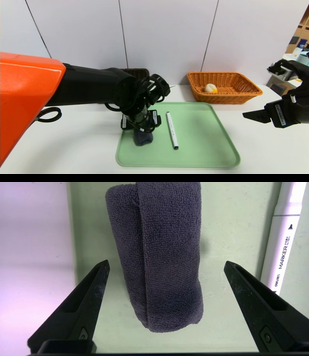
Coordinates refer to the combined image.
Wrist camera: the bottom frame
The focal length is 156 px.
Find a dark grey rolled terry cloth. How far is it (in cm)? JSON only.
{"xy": [161, 254], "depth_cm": 10.2}
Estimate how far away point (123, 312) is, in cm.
16.2
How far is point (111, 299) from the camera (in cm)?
15.7
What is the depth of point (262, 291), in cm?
8.7
